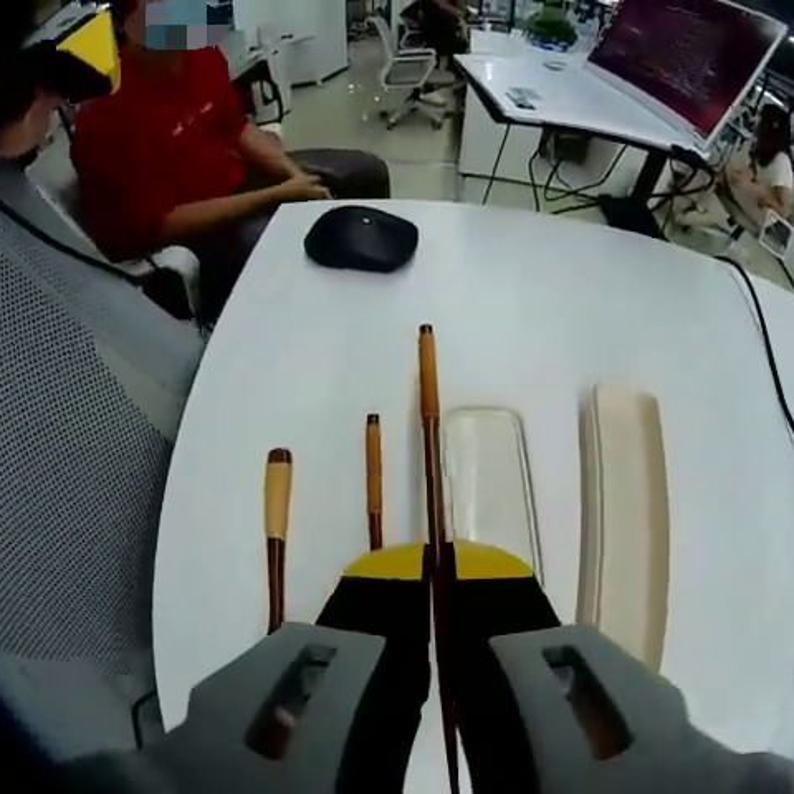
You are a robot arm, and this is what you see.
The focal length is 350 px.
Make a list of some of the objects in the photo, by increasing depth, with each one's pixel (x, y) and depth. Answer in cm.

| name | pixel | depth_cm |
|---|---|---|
| beige plastic case | [626, 516] | 16.8 |
| beige plastic case | [485, 463] | 20.1 |
| black computer mouse | [348, 237] | 25.6 |

